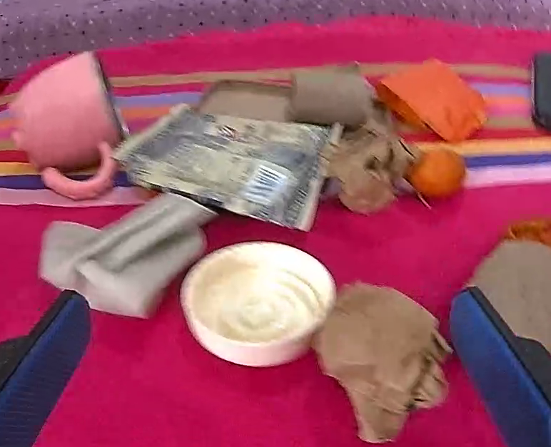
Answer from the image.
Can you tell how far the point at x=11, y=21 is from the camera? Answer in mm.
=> 937 millimeters
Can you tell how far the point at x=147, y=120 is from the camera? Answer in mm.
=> 333 millimeters
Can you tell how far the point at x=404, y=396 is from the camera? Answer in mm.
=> 136 millimeters
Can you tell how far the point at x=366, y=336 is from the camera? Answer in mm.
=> 141 millimeters
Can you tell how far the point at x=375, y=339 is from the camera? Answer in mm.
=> 139 millimeters
